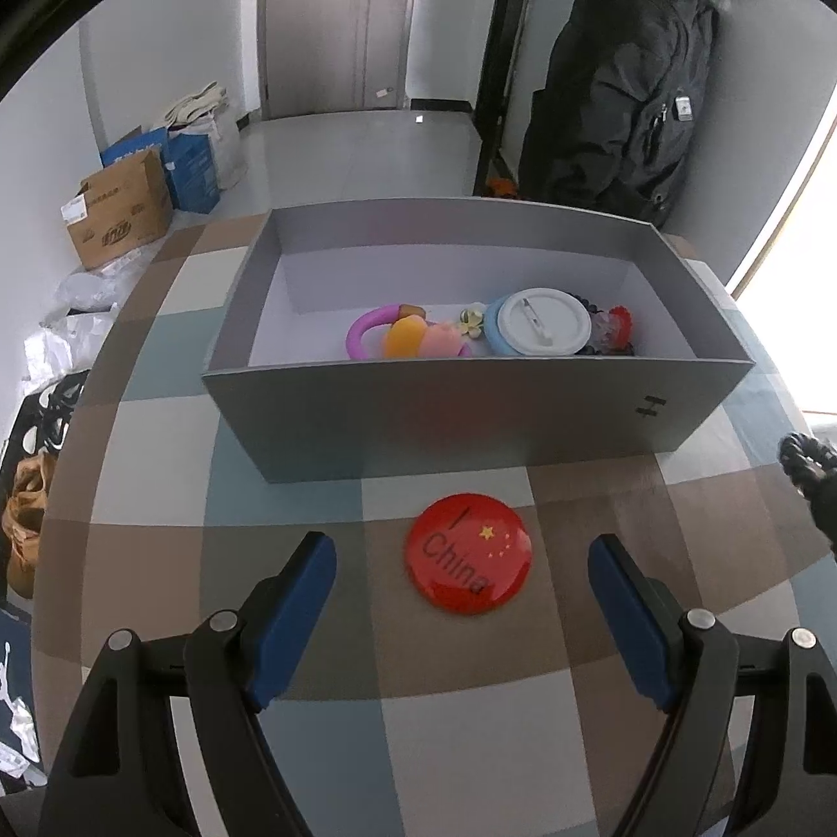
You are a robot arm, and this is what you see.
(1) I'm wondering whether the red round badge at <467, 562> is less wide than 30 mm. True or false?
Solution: false
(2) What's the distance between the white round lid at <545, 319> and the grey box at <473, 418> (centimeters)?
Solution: About 7.6 cm, straight-line.
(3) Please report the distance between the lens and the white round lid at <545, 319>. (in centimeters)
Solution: It's 16.9 cm away.
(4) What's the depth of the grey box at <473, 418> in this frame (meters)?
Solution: I'd estimate 0.120 m.
